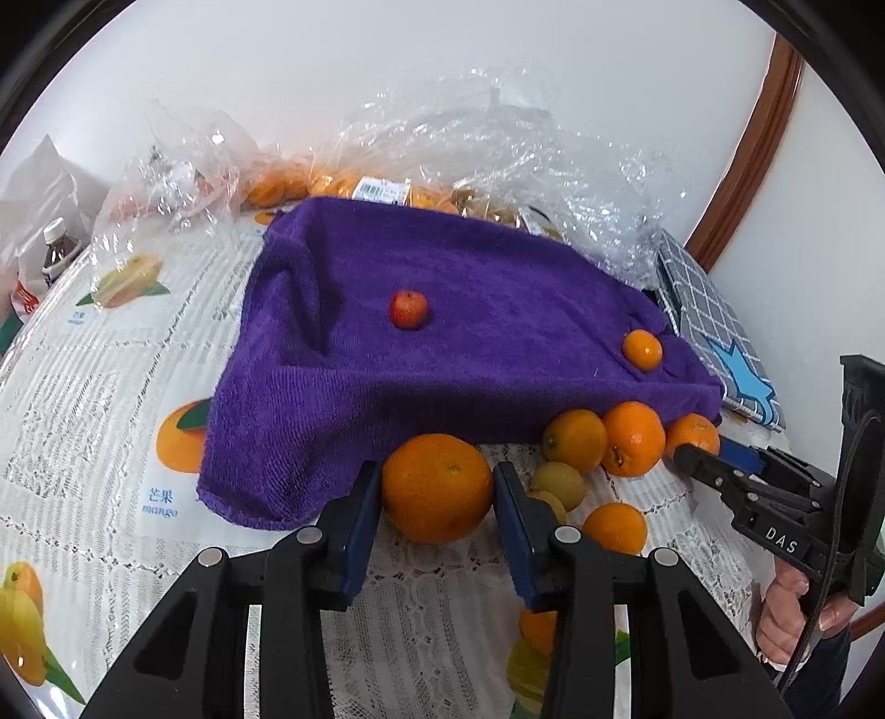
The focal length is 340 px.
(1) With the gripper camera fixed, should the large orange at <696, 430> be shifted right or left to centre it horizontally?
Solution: Left
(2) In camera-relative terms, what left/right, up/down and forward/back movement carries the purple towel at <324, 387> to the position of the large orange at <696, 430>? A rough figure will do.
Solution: 21 cm to the right, then 3 cm down, then 6 cm forward
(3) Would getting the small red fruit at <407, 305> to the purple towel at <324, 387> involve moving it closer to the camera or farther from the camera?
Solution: Closer
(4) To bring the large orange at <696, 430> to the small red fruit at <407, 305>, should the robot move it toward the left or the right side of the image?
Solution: Left
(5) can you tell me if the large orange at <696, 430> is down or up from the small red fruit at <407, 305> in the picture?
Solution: Down
